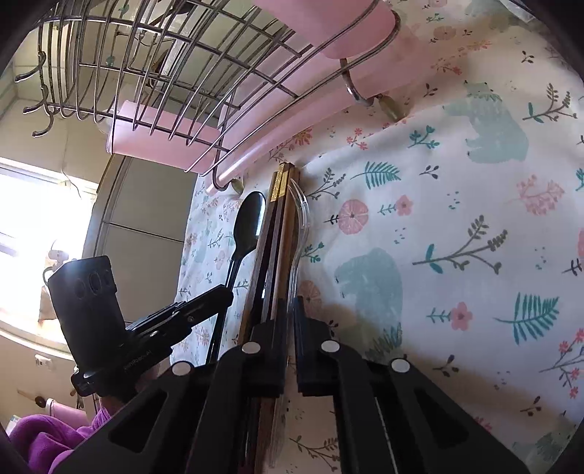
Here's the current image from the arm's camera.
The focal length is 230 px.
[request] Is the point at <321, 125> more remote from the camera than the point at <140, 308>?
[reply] no
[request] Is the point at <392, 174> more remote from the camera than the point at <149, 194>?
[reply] no
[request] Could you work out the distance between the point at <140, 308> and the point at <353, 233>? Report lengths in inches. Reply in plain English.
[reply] I get 34.5 inches.
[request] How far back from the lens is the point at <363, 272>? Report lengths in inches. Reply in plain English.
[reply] That's 4.3 inches.
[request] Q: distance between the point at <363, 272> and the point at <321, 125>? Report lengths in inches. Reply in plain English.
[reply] They're about 4.7 inches apart.
